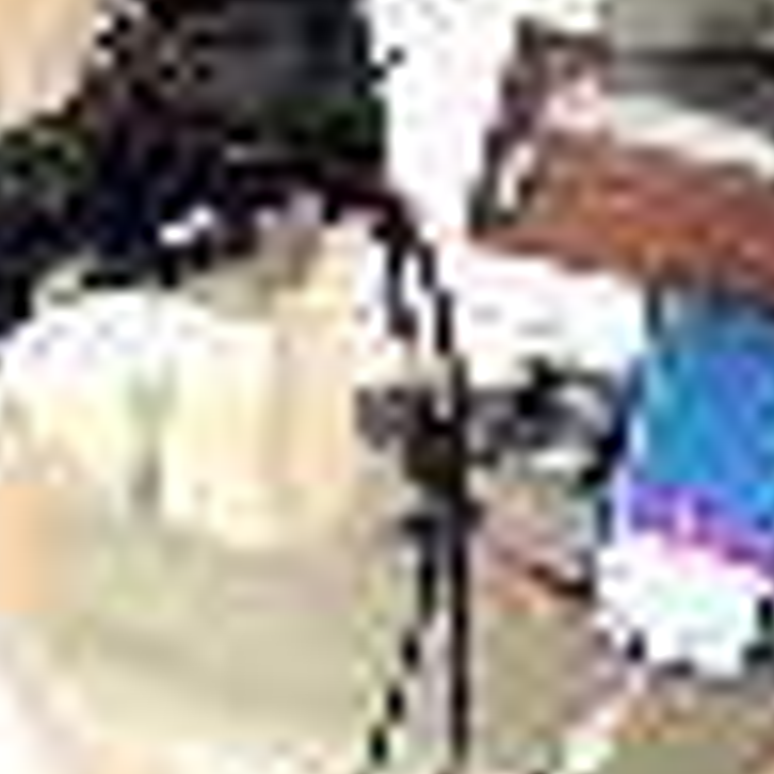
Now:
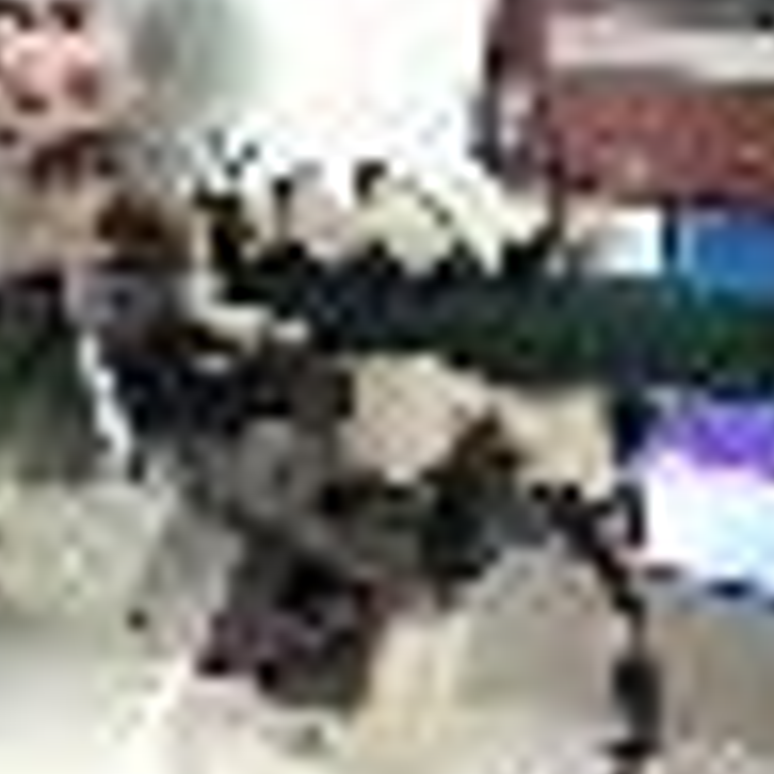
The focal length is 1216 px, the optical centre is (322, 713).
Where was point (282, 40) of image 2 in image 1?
hidden
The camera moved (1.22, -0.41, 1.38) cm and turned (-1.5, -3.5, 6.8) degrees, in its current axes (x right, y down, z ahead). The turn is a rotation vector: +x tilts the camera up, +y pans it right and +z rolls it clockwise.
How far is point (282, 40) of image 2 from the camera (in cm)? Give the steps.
Same point in image 1: hidden, so can't triangulate
Depth by eye ≈ 407.6 cm
